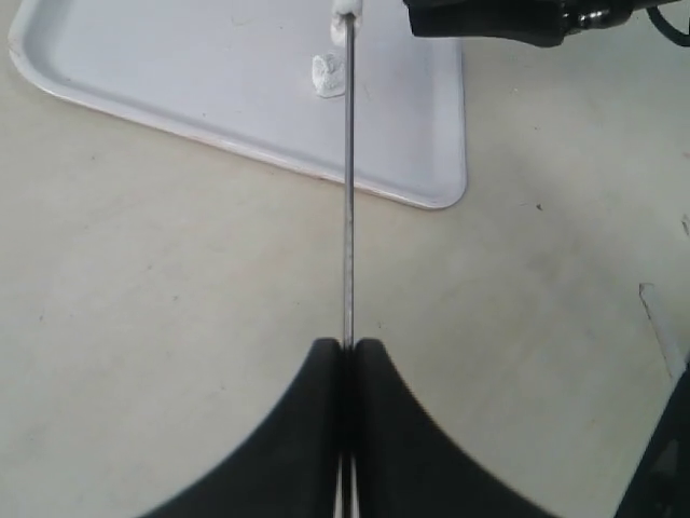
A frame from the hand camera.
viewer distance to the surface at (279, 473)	7cm
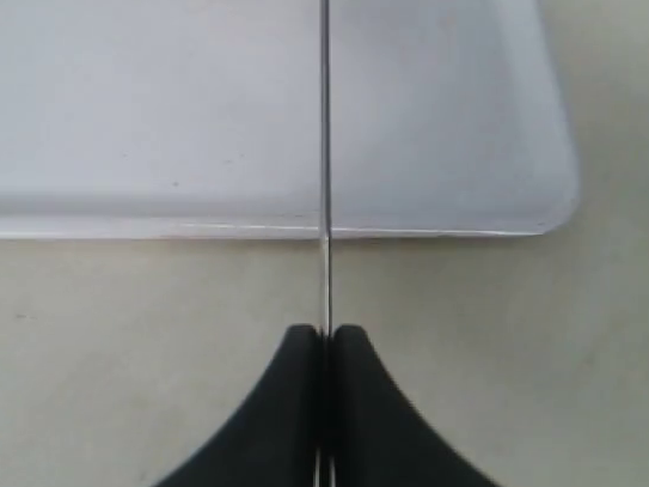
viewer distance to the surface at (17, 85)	19cm
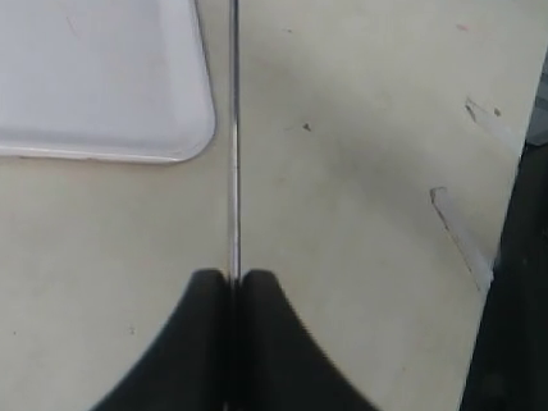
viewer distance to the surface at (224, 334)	10cm
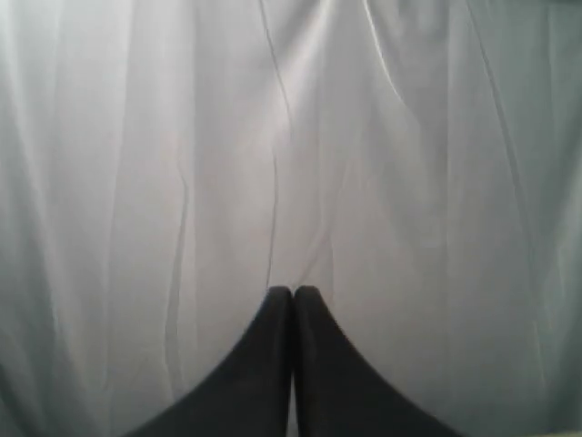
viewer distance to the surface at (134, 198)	80cm
